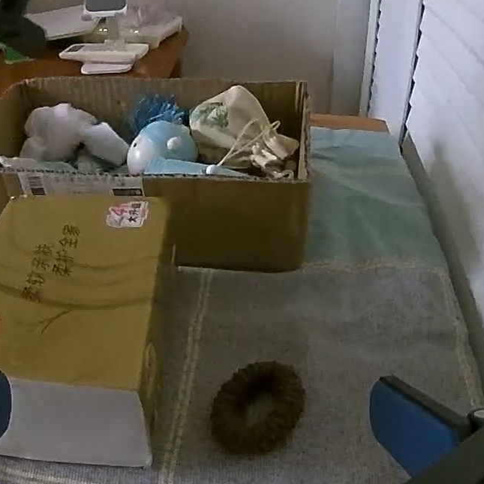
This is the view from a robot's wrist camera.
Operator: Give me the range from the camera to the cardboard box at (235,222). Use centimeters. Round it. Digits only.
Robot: 32
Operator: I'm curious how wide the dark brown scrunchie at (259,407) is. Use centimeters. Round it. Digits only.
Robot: 4
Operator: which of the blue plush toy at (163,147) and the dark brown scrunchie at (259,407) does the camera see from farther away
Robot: blue plush toy
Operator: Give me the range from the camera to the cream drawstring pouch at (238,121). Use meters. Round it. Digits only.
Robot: 0.37
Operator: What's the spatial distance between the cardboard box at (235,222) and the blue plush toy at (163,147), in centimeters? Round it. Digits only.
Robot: 9
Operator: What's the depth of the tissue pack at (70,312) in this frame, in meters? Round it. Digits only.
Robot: 0.23
